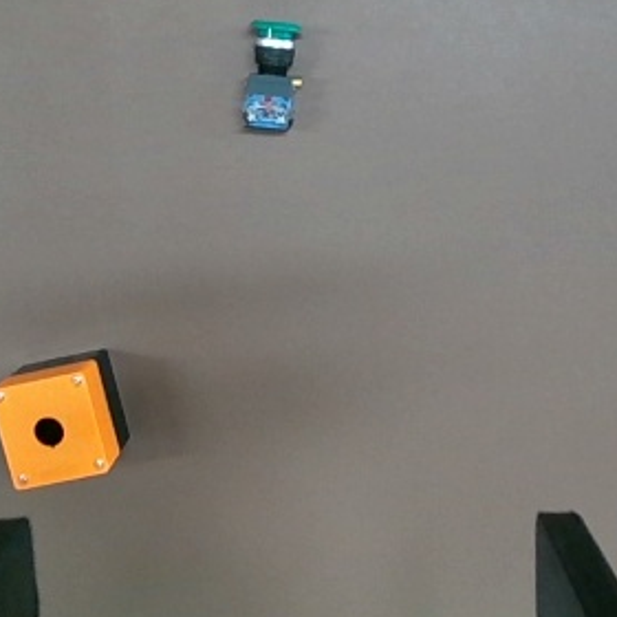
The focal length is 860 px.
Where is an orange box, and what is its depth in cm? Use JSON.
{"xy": [60, 419], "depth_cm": 61.1}
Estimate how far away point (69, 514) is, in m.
0.689
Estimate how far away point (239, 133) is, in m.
0.649
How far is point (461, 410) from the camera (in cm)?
67.5
